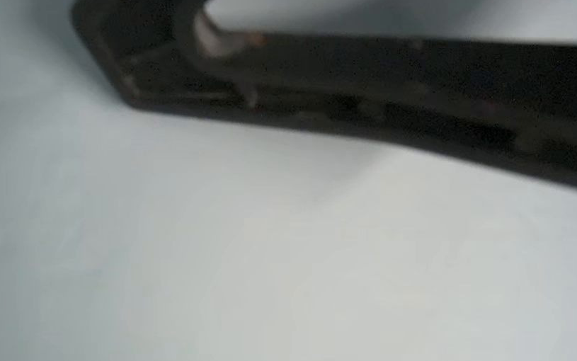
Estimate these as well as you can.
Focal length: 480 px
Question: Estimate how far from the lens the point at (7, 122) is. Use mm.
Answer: ~61 millimetres

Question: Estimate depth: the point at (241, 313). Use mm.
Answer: ~68 millimetres

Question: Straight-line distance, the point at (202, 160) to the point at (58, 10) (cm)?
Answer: ~3.0 centimetres

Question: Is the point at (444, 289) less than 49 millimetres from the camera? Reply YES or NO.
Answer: NO

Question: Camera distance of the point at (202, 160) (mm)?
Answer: ~70 millimetres

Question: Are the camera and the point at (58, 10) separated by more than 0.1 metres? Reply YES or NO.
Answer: NO

